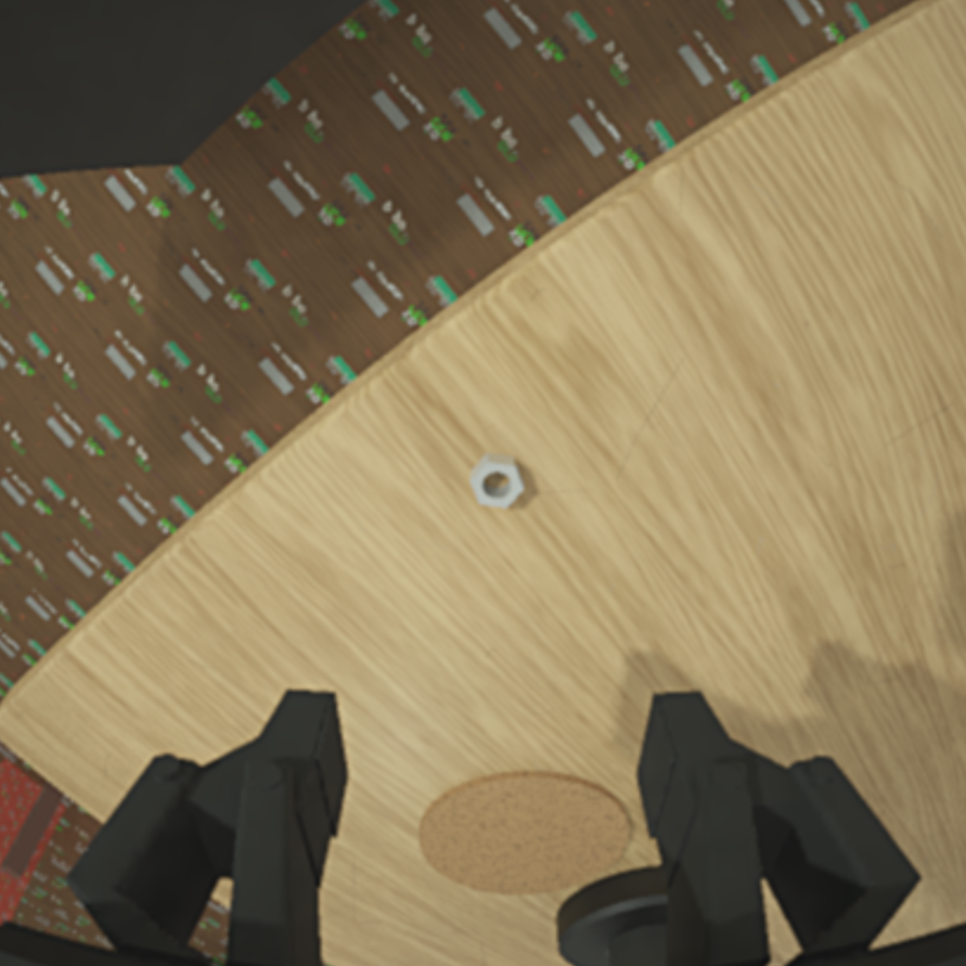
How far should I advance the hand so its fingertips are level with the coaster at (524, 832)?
96 mm

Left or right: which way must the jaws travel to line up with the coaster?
right

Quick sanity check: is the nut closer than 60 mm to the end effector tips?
no

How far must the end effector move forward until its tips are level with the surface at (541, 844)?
96 mm

